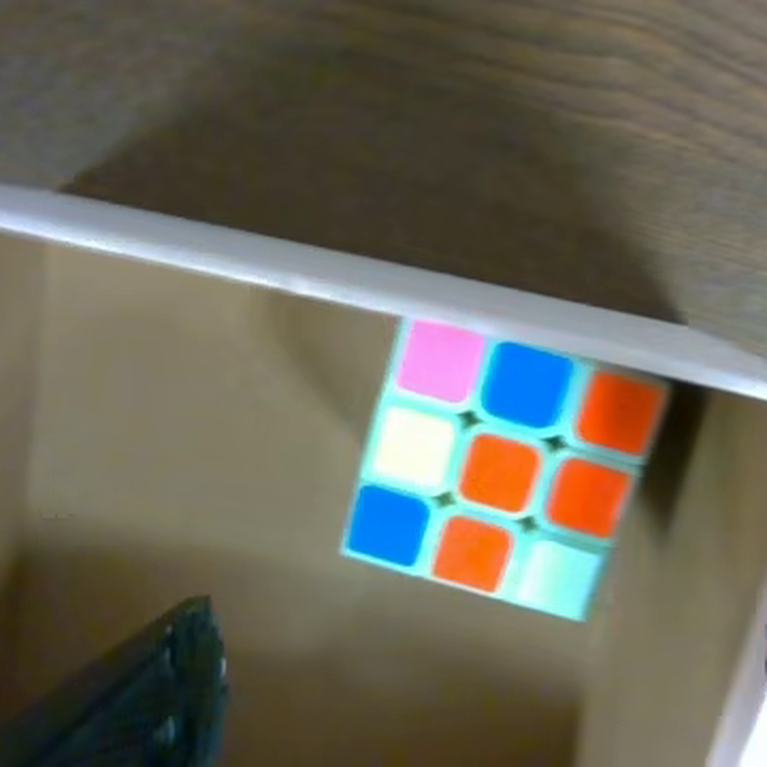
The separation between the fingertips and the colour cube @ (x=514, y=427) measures 55 millimeters.
